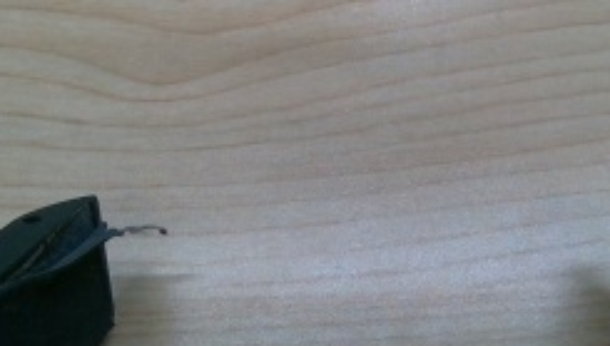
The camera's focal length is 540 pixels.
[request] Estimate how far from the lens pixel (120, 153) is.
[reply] Approximately 15.1 centimeters.
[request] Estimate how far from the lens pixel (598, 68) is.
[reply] Approximately 15.8 centimeters.
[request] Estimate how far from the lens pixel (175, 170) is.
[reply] Approximately 14.7 centimeters.
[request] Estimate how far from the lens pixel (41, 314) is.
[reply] Approximately 7.7 centimeters.
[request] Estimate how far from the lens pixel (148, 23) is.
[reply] Approximately 17.2 centimeters.
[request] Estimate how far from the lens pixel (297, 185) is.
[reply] Approximately 14.4 centimeters.
